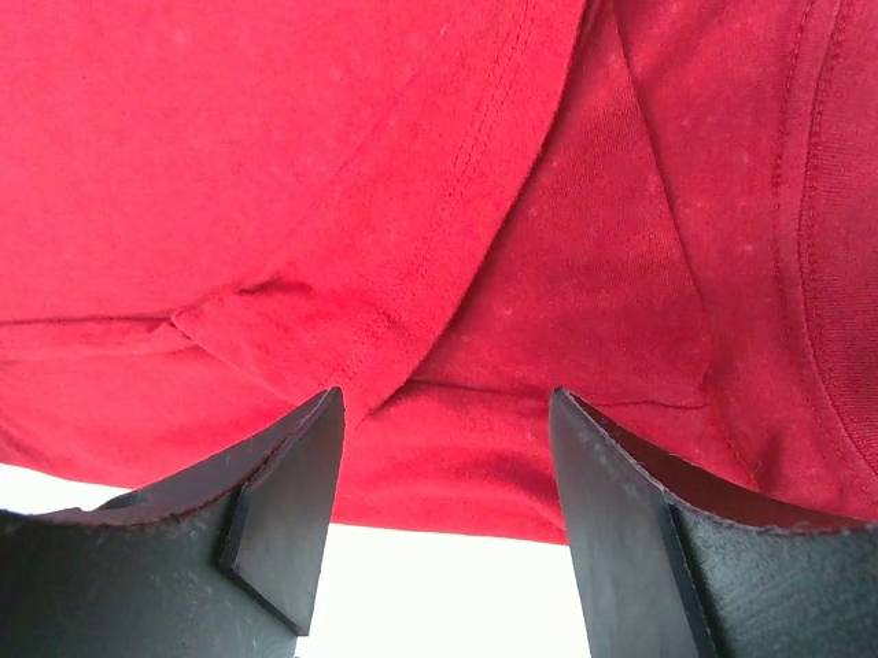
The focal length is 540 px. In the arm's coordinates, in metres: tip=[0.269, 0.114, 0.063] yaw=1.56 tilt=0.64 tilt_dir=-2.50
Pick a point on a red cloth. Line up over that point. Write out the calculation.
Red cloth: pixel (453, 211)
Spot straight below the gripper: (505, 340)
Error right in the image ~ -0.015 m
Error up in the image ~ 0.046 m
Image right, in the arm's axes = (cos(yaw), sin(yaw)) = (cos(1.56), sin(1.56)) = (0.011, 1.000)
Image up, in the arm's axes = (-sin(yaw), cos(yaw)) = (-1.000, 0.011)
Move = error right * image right + error up * image up = -0.015 * (0.011, 1.000) + 0.046 * (-1.000, 0.011) = (-0.046, -0.014) m
Target = tip + move = (0.269, 0.114) + (-0.046, -0.014) = (0.223, 0.100) m
Length of the move = sqrt((-0.046)**2 + (-0.014)**2) = 0.048 m
Lined up to begin with (within 0.02 m)? 0.048 >= 0.02, so no
